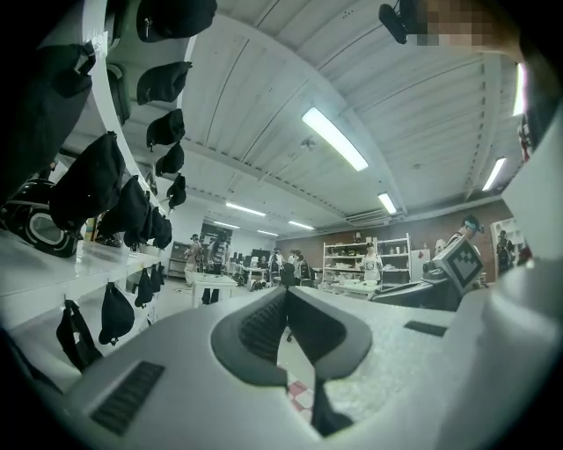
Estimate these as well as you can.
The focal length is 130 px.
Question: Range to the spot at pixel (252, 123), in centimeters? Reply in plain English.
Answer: Seen from the camera, the spot at pixel (252, 123) lies at a depth of 158.1cm.

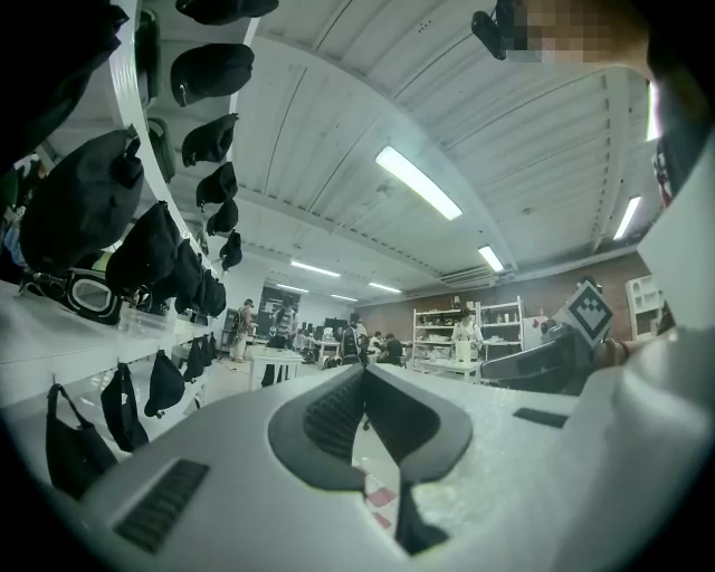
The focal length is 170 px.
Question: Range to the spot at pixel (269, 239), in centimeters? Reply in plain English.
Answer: Seen from the camera, the spot at pixel (269, 239) lies at a depth of 342.1cm.

